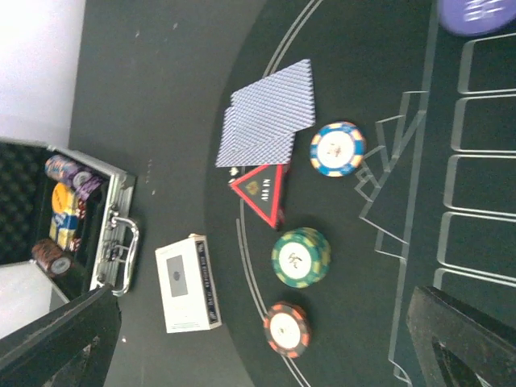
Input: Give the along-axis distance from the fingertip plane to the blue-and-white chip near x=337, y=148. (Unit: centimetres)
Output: 15.6cm
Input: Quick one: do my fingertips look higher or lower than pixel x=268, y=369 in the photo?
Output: Higher
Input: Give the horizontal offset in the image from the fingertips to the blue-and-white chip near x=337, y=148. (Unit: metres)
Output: Right: 0.056m
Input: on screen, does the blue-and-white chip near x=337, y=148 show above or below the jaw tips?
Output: Above
